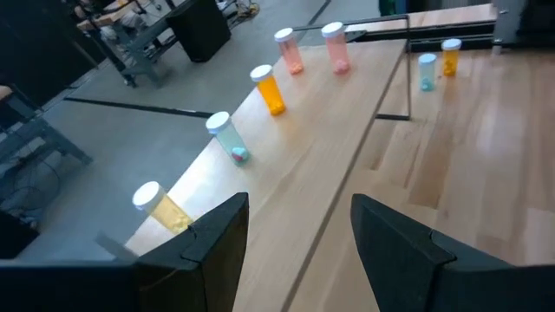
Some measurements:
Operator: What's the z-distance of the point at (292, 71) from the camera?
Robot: About 0.419 m.
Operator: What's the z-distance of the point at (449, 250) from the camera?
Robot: About 0.064 m.
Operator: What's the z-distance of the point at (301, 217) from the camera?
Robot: About 0.247 m.
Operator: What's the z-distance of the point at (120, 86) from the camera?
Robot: About 3.837 m.
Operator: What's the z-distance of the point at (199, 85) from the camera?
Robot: About 2.944 m.
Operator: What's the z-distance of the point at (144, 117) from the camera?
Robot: About 2.884 m.
